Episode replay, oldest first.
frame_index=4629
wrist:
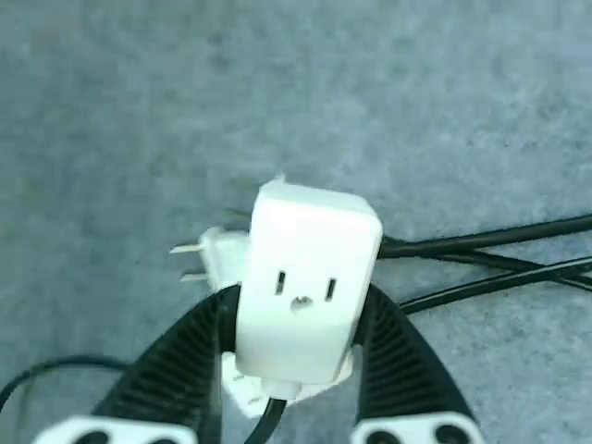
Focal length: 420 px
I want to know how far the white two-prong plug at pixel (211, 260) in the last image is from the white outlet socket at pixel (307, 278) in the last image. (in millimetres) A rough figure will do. 58 mm.
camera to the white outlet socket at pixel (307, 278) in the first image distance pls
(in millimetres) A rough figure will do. 106 mm.
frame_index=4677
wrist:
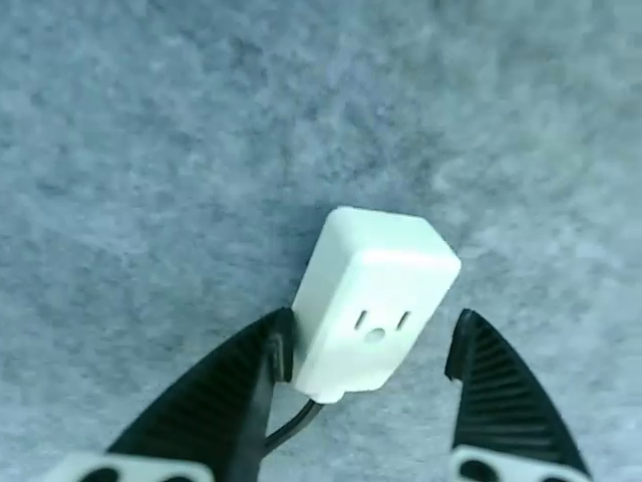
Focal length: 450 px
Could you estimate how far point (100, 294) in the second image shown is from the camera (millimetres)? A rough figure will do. 127 mm.
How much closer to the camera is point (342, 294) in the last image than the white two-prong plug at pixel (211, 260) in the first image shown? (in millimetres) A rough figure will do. 53 mm.
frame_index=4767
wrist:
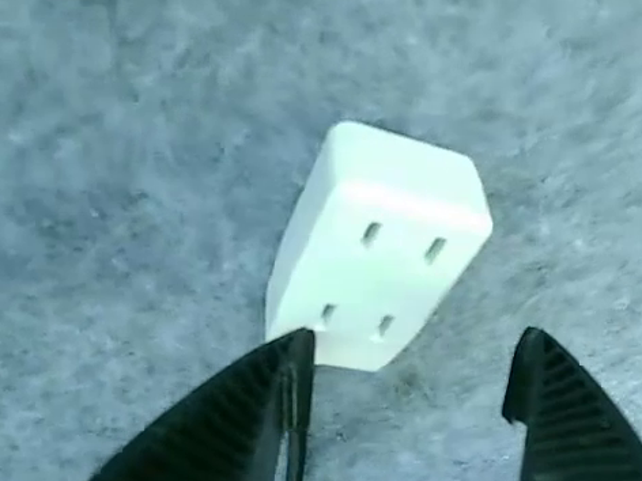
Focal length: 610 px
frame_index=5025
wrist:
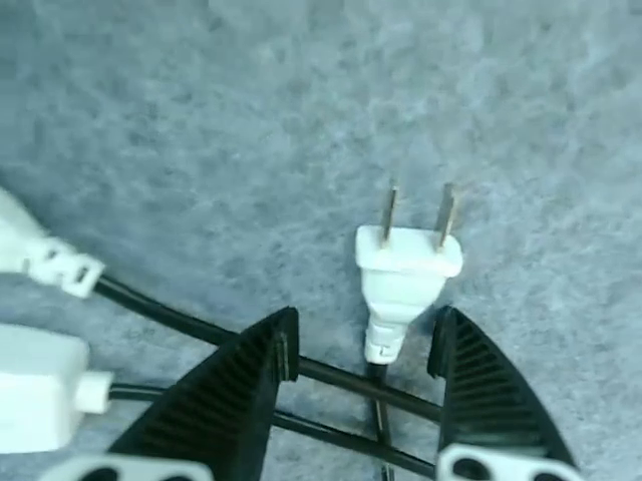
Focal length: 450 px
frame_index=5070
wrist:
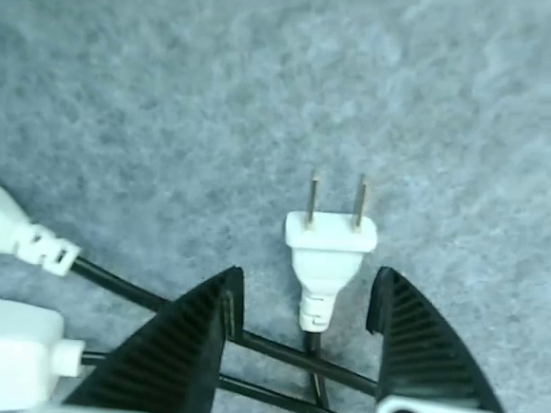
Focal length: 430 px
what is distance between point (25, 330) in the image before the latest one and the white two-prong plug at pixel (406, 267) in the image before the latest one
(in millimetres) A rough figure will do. 104 mm.
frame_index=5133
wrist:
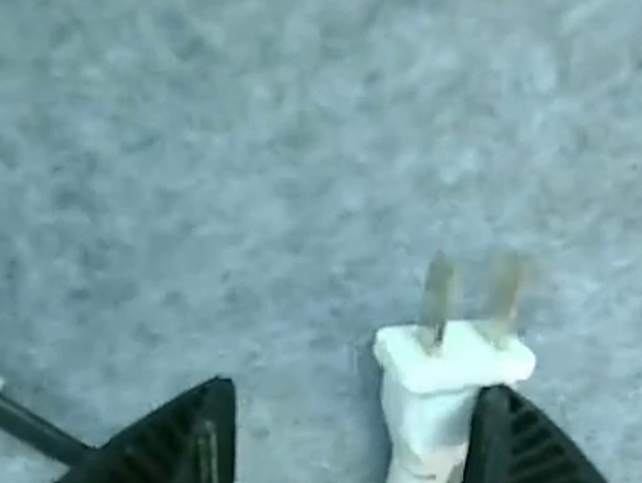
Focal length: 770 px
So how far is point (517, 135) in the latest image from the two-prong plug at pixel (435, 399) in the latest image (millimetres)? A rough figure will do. 42 mm.
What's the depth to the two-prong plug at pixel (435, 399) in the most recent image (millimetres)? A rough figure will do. 118 mm.
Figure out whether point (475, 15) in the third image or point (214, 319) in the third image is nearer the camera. Point (475, 15) in the third image.
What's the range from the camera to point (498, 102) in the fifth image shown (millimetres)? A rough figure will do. 109 mm.
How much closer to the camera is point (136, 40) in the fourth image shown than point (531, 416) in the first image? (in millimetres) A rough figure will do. 92 mm.
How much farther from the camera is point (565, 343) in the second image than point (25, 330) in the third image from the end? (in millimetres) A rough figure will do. 21 mm.
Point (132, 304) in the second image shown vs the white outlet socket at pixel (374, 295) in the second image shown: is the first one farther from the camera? Yes.
